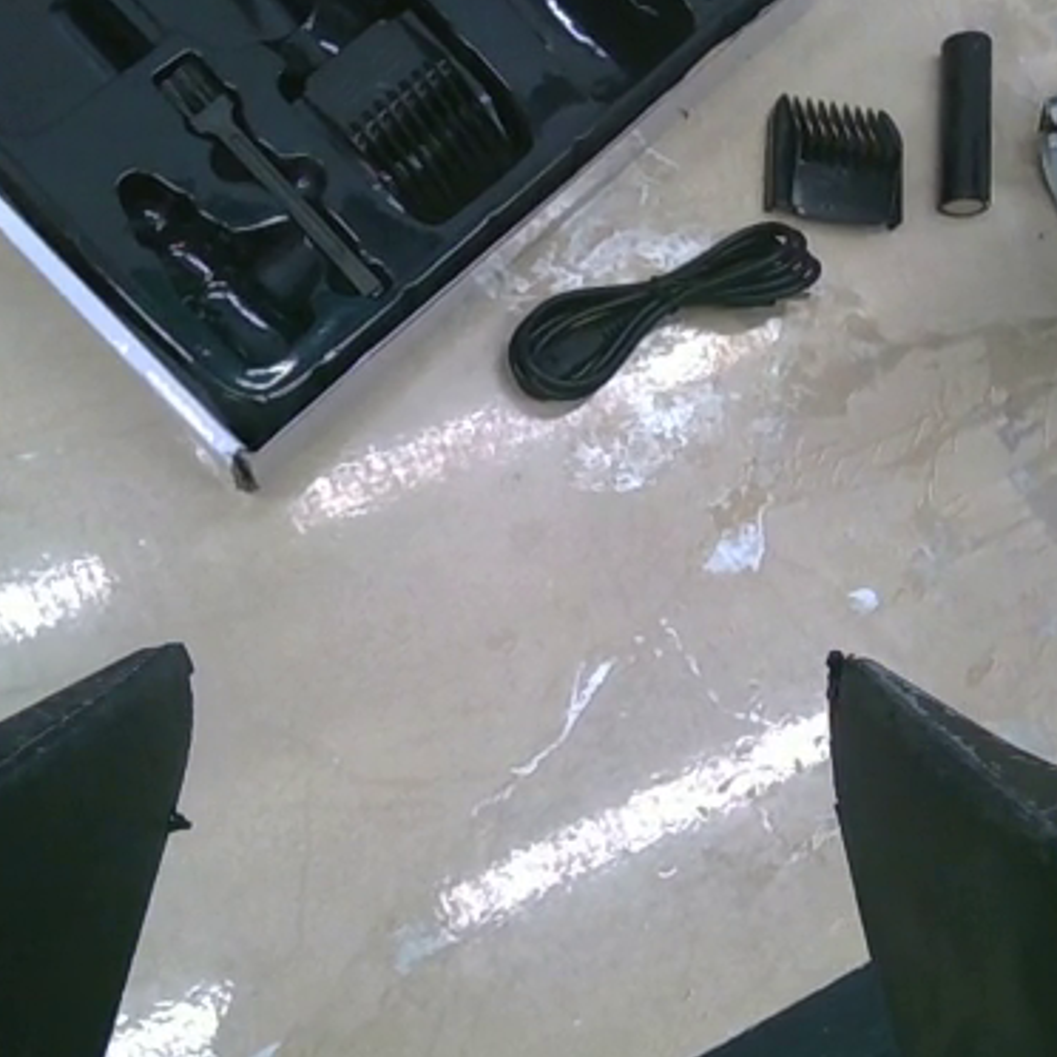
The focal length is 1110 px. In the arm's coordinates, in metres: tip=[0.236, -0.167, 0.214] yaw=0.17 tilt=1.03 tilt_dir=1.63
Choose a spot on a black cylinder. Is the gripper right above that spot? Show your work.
Black cylinder: at (967, 52)
Spot straight below the gripper: (417, 678)
Offset right in the picture ≈ 0.193 m
Offset up in the picture ≈ 0.226 m
Picture right, in the arm's axes = (cos(yaw), sin(yaw)) = (cos(0.17), sin(0.17)) = (0.986, 0.169)
Picture up, in the arm's axes = (-sin(yaw), cos(yaw)) = (-0.169, 0.986)
Move = offset right · picture right + offset up · picture up = 0.193 · (0.986, 0.169) + 0.226 · (-0.169, 0.986) = (0.152, 0.255) m
Goal = tip + move = (0.236, -0.167) + (0.152, 0.255) = (0.388, 0.088) m
Distance to move = √(0.152² + 0.255²) = 0.297 m
Lined up (within 0.02 m)? 0.297 ≥ 0.02, so no
